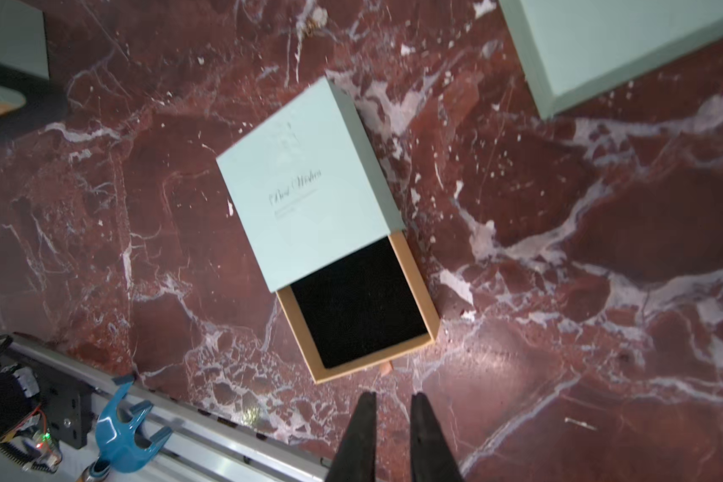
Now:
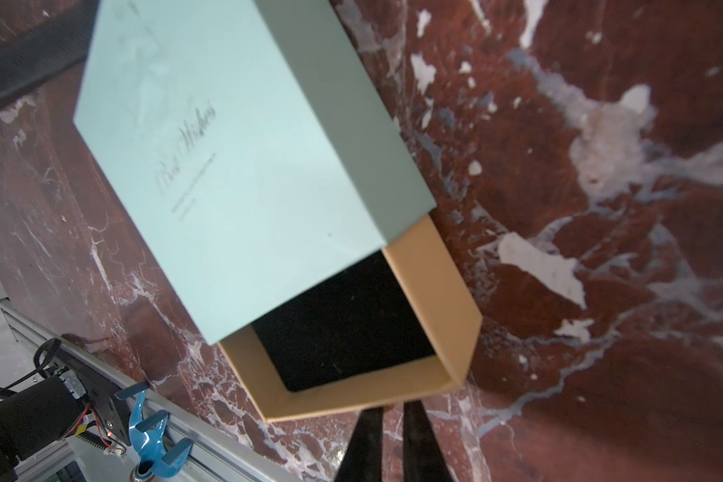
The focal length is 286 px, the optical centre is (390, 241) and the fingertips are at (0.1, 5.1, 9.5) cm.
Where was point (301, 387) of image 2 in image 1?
[336, 363]
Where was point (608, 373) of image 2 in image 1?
[480, 336]
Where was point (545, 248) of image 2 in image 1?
[458, 277]
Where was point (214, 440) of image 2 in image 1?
[200, 424]
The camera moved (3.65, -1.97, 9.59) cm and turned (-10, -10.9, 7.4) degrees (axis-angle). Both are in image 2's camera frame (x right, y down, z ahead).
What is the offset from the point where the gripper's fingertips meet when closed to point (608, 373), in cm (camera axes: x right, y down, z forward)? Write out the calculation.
In image 1: (480, 336)
Lens distortion: small
With the camera's turn undone = (480, 336) rotated by (10, 10.9, -7.4) degrees = (549, 272)
Parallax in y = 272 − 373 = -101 px
Pixels from centre = 272 − 241 = 31 px
Depth = (focal length × move down − pixels from centre × move ahead) / parallax = (286 × (-1.97) − 31 × 9.59) / (-101) = (-563.42 − 297.29) / (-101) = -860.71 / (-101) = 8.5 cm
Right of the camera ≈ 6.5 cm
Down from the camera ≈ 3.7 cm
From the fingertips = (right, down, depth) − fingertips = (6.5, 3.7, 8.5) − (0.1, 5.1, 9.5) = (6.4, -1.4, -1.0) cm
Between the fingers? no
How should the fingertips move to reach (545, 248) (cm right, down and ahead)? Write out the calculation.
In image 1: (458, 277)
Lens distortion: small, but non-square pixels can throw off triangulation
Depth ≈ 8.1 cm
Right of the camera = (x − centre x) × depth / focal length = (545 − 390) × 8.1 / 286 = 4.4 cm
Down from the camera = (y − centre y) × depth / focal length = (248 − 241) × 8.1 / 286 = 0.2 cm
From the fingertips = (right, down, depth) − fingertips = (4.4, 0.2, 8.1) − (0.1, 5.1, 9.5) = (4.3, -4.9, -1.4) cm
Between the fingers? no
